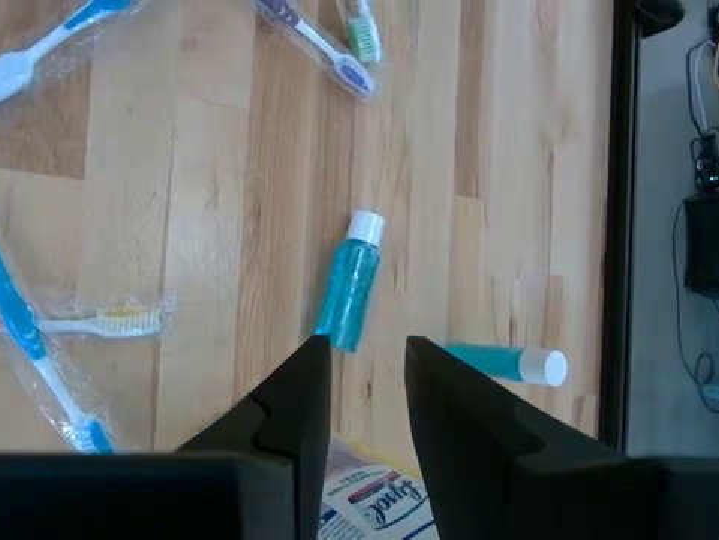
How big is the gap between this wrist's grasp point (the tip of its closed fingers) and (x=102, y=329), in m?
0.18

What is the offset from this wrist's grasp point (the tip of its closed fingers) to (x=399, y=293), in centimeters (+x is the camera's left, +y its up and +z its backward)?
(-2.6, 0.2, -25.0)

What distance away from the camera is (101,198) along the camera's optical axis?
24.0 centimetres

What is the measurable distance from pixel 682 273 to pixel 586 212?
258.6 centimetres

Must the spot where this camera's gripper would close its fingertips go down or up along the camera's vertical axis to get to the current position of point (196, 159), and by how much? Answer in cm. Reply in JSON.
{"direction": "up", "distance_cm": 8.2}

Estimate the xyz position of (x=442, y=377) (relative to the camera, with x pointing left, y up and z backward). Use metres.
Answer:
(-0.014, -0.018, -0.084)

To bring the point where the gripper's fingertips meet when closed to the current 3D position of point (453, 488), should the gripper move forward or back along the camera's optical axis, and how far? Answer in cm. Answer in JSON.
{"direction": "back", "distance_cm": 3.2}

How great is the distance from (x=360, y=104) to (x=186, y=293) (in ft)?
0.58

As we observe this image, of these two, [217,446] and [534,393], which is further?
[534,393]

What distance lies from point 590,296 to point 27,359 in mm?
488

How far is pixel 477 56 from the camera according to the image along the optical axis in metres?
0.41

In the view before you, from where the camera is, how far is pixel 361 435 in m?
0.34

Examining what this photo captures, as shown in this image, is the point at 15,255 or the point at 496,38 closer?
the point at 15,255

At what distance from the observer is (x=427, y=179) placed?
0.38 metres

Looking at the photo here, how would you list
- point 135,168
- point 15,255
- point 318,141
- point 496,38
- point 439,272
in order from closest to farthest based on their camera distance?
point 15,255, point 135,168, point 318,141, point 439,272, point 496,38

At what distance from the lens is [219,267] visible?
0.28m

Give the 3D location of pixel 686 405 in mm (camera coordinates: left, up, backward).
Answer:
(-1708, -711, -2666)

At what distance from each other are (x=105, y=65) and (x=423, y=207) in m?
0.23

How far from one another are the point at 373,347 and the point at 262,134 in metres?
0.16

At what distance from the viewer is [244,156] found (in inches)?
11.32

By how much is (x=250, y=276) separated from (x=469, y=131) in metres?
0.22

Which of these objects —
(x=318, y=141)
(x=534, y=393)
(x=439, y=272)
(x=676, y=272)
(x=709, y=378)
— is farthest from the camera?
(x=709, y=378)

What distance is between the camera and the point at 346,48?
0.33 m

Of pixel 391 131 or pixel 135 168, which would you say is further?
pixel 391 131

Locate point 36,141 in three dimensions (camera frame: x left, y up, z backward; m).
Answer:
(0.156, 0.062, -0.223)

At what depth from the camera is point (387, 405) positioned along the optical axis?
35.3 centimetres

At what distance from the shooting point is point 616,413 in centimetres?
51.6
